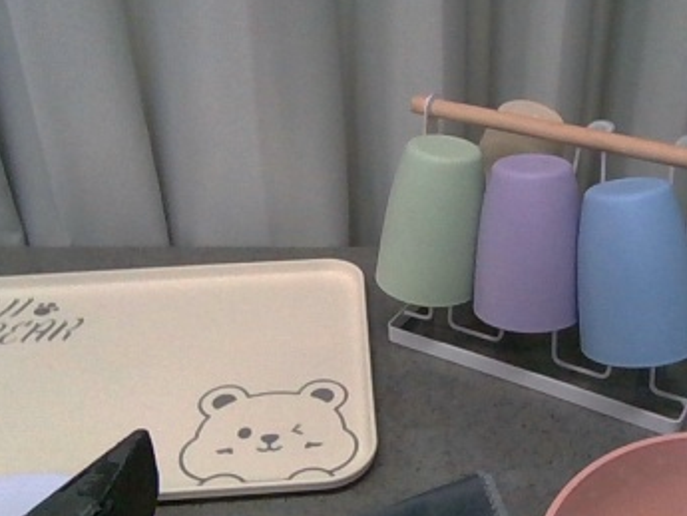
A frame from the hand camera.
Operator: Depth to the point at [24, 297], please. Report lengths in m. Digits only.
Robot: 0.721
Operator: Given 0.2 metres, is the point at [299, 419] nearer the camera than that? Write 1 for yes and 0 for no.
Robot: 0
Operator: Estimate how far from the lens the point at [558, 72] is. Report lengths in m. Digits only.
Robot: 0.681
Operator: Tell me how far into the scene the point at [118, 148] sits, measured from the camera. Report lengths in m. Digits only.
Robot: 0.735
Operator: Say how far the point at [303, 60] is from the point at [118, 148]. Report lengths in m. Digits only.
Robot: 0.190
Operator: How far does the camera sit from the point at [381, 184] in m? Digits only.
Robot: 0.754
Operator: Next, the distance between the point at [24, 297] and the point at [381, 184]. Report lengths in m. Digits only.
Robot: 0.336
